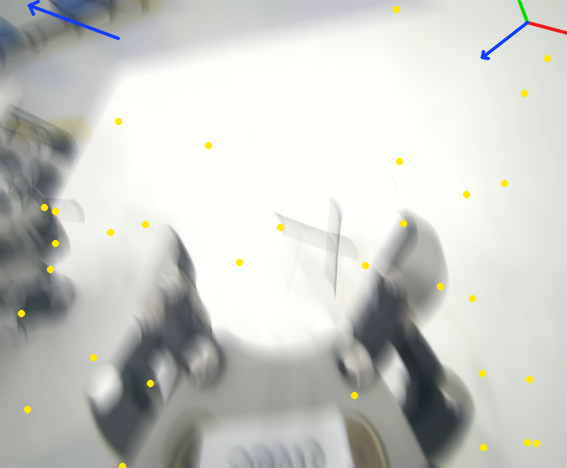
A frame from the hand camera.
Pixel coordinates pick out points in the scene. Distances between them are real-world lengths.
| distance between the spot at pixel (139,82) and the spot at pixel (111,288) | 532 mm |
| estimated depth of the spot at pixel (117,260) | 387 mm |
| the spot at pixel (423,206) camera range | 236 mm |
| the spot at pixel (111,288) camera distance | 371 mm |
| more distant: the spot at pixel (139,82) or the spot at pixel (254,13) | the spot at pixel (254,13) |
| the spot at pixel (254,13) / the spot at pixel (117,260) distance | 1959 mm |
